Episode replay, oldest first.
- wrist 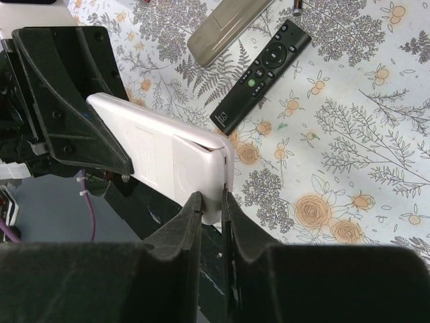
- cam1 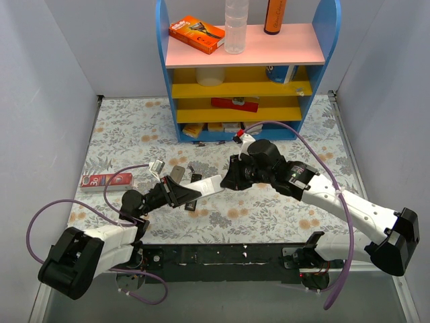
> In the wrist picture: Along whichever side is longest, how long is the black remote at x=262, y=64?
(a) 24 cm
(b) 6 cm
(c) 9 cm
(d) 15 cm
d
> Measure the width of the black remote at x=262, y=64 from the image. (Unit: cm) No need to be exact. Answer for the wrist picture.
4 cm
